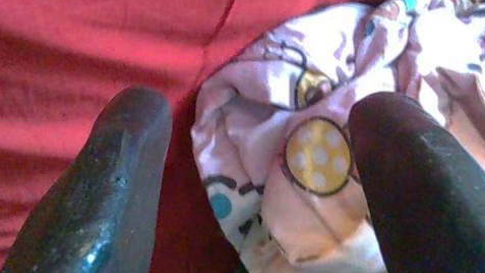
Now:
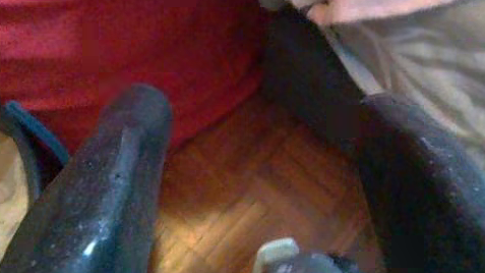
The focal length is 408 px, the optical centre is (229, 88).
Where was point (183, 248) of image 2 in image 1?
out of view
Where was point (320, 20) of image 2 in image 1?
out of view
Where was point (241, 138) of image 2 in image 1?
out of view
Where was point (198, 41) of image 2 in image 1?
[170, 264]
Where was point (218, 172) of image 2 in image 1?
out of view
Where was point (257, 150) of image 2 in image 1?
out of view
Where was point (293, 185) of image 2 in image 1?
out of view
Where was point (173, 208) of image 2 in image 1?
out of view
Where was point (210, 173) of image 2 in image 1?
out of view
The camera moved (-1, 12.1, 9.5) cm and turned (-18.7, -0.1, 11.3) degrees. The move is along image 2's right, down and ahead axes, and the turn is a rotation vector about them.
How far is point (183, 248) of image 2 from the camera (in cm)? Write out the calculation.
In image 1: out of view, so can't triangulate
Estimated depth ≈ 59.8 cm
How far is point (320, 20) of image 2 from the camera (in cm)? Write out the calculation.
In image 1: out of view, so can't triangulate
Estimated depth ≈ 33.8 cm
